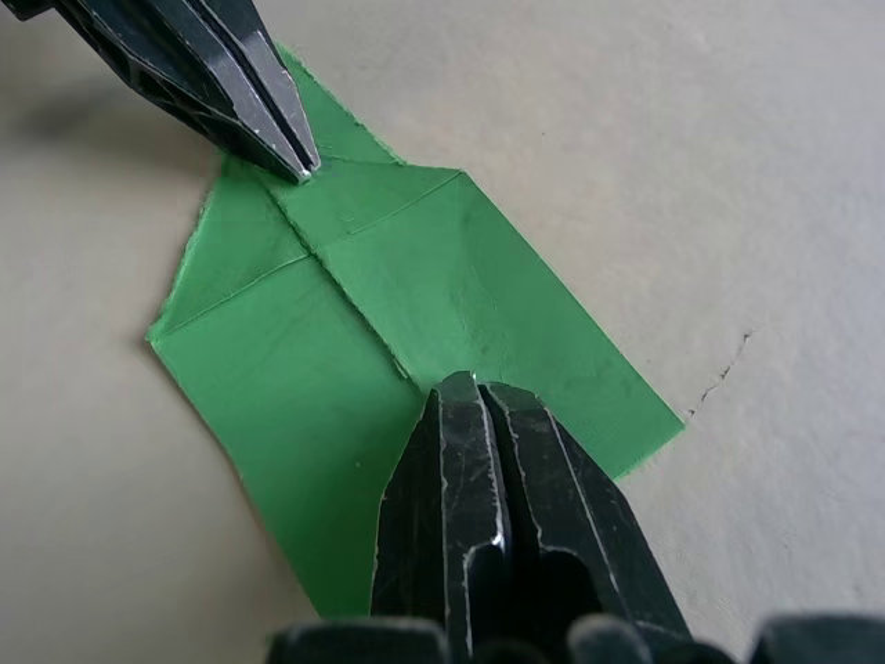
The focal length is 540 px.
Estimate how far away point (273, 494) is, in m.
0.096
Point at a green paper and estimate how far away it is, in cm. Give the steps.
Pixel: (329, 296)
Opposite edges: (233, 460), (508, 224)
Apparent span = √((508 − 233)² + (460 − 224)²) = 362 px
Physical span ≈ 7.5 cm
Distance from the camera = focal length × physical span / apparent span = 540 × 7.5 / 362 = 11.2 cm
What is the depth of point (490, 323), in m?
0.113
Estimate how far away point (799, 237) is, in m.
0.120
